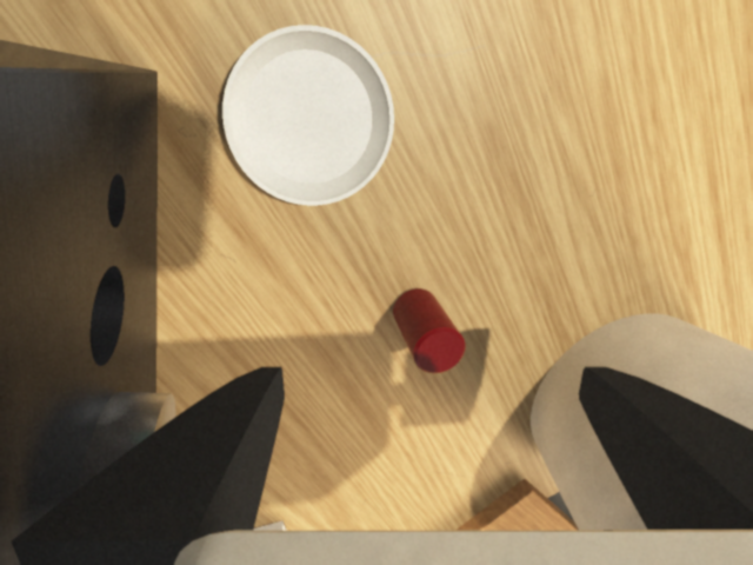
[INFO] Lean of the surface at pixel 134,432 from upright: 17 degrees
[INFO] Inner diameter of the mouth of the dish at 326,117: 2.0 inches
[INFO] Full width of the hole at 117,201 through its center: 0.5 inches
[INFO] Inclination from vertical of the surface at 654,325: 8 degrees
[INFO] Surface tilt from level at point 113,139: 90 degrees
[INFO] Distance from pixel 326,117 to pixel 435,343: 3.4 inches
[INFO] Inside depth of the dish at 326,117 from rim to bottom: 0.3 inches
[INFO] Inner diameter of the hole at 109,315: 1.0 inches
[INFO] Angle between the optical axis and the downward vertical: 27 degrees
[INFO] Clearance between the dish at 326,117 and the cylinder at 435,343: 1.9 inches
